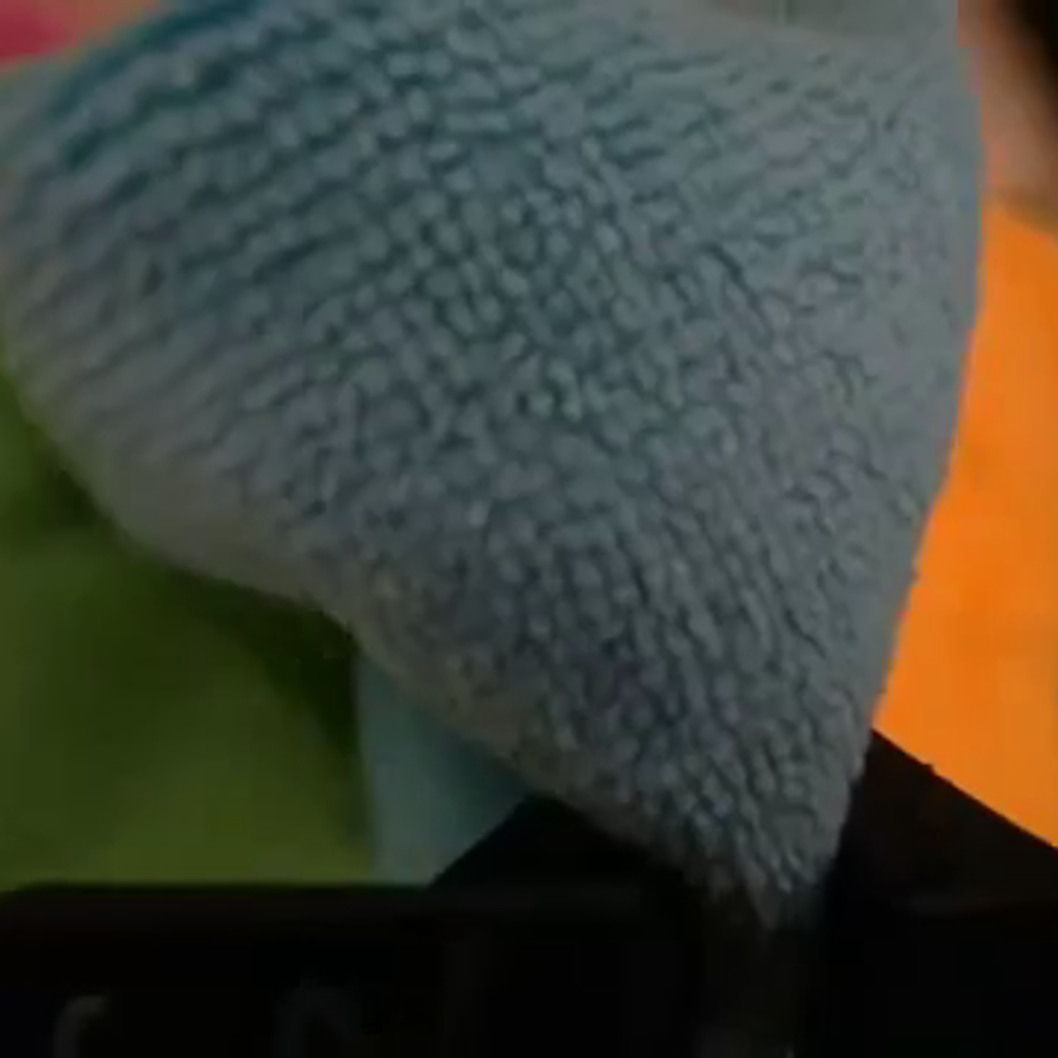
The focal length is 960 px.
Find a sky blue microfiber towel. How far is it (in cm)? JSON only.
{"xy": [489, 274], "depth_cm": 6.6}
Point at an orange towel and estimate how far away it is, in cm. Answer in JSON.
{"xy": [977, 715], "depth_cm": 32.1}
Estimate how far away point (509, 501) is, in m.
0.07
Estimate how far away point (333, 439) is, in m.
0.07
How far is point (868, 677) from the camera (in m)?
0.08
